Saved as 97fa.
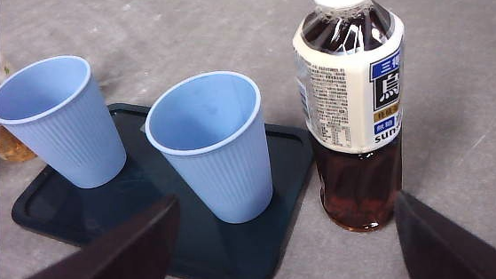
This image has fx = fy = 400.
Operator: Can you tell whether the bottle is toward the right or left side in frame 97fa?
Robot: right
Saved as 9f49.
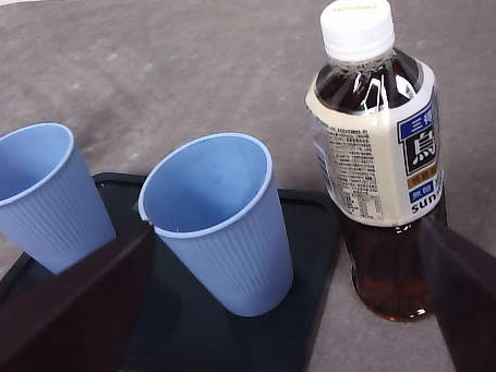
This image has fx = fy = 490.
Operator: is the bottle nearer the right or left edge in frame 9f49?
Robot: right
